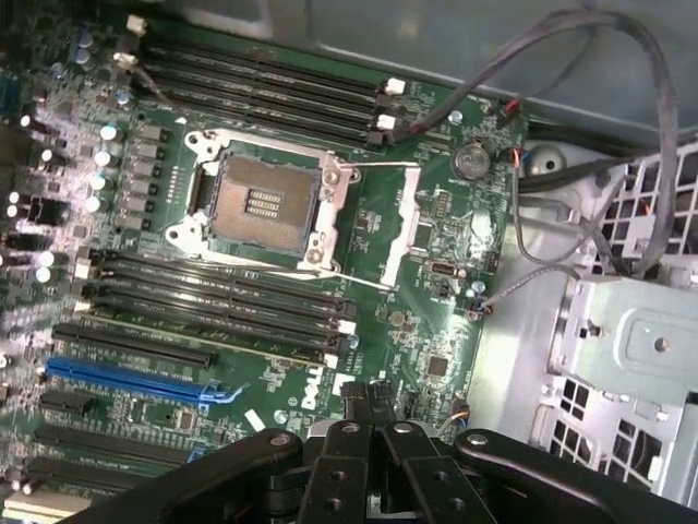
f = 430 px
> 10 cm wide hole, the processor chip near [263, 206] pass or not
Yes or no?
yes
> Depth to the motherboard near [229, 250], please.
about 25 cm
